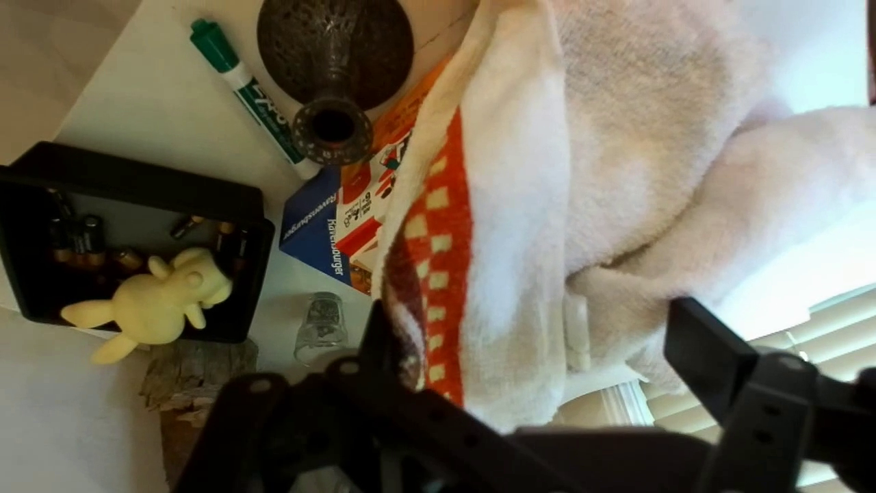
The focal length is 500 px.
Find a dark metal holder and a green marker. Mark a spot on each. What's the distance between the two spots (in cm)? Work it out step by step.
Dark metal holder: at (336, 43), depth ≈ 28.3 cm
Green marker: at (208, 38), depth ≈ 28.0 cm
Offset in the image plane ≈ 7.1 cm
Depth offset = 28.3 - 28.0 = 0.3 cm
Distance = sqrt(offset in the image plane^2 + depth offset^2) = sqrt(7.1^2 + 0.3^2) = 7.1 cm
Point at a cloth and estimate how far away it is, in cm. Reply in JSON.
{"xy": [816, 177], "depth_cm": 14.8}
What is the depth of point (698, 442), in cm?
9.4
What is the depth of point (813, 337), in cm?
38.3
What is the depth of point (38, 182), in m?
0.304
